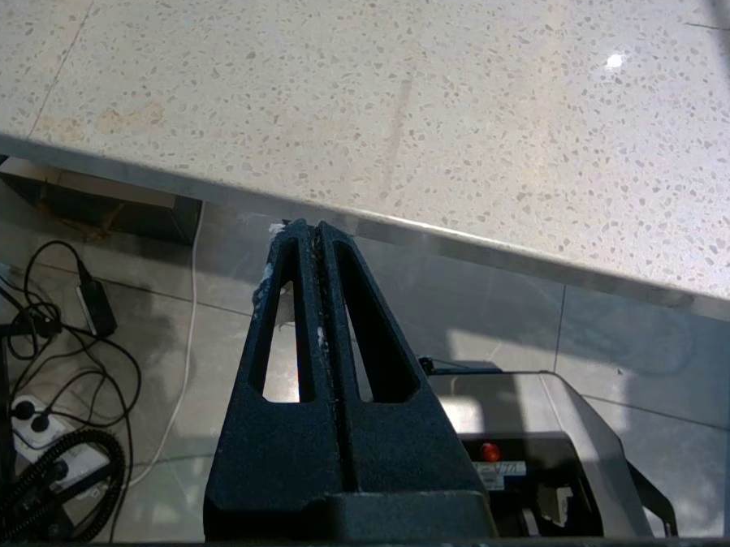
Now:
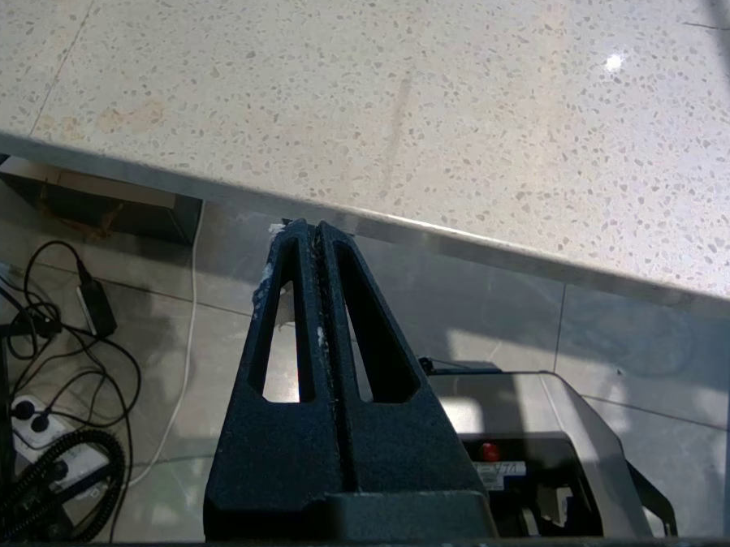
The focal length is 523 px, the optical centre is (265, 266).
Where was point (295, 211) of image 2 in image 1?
[296, 212]
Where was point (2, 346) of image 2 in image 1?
[2, 346]
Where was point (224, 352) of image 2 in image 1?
[224, 352]
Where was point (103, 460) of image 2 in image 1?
[103, 460]
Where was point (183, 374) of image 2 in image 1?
[183, 374]
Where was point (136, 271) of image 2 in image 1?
[136, 271]
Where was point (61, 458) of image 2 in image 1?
[61, 458]
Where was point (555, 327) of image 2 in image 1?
[556, 327]
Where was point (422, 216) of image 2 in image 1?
[423, 217]
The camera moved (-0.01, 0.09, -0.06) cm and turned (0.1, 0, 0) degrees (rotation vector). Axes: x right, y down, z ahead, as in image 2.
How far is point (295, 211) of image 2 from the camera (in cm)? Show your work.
In image 1: (296, 212)
Lens distortion: small
With the camera's turn undone = (296, 212) rotated by (-0.1, 0, 0) degrees = (296, 213)
Shift in y = 213 - 211 = 2 px, too small to triangulate
Depth by eye: about 27.3 cm
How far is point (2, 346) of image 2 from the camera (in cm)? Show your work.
In image 1: (2, 346)
Lens distortion: small
With the camera's turn undone = (2, 346) rotated by (-0.1, 0, 0) degrees = (2, 347)
Shift in y = 347 - 346 = 1 px, too small to triangulate
Depth by eye: about 99.5 cm
